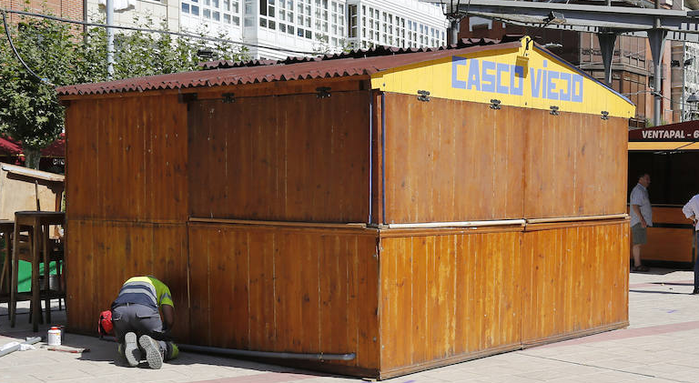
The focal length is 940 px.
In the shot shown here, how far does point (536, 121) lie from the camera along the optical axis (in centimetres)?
959

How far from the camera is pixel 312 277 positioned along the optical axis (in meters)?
8.48

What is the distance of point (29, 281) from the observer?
13.6m

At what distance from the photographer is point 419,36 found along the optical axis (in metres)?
47.1

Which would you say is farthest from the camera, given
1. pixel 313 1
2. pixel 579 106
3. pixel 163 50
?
pixel 313 1

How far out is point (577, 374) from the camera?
828cm

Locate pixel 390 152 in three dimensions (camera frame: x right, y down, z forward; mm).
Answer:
(360, -338, 8097)

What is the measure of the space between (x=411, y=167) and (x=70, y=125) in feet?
14.8

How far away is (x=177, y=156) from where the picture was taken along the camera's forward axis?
9697mm

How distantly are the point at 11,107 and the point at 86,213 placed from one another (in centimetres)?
1479

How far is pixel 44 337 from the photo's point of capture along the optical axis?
10638 millimetres

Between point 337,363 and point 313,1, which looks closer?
point 337,363

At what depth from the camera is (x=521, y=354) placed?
9.31 meters

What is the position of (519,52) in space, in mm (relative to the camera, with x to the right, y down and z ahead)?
(1717, -1410, 9354)

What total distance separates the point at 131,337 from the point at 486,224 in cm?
344

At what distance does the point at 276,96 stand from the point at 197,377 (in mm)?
2605

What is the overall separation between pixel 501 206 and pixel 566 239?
3.97 ft

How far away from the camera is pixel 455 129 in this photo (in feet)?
28.6

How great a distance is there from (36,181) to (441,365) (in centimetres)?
647

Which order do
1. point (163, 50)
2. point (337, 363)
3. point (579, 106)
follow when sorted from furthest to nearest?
point (163, 50), point (579, 106), point (337, 363)

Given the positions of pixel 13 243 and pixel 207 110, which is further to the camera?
pixel 13 243

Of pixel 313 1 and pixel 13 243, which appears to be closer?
pixel 13 243

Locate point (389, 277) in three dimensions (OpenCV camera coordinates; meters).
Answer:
(0.34, 0.74, 8.05)
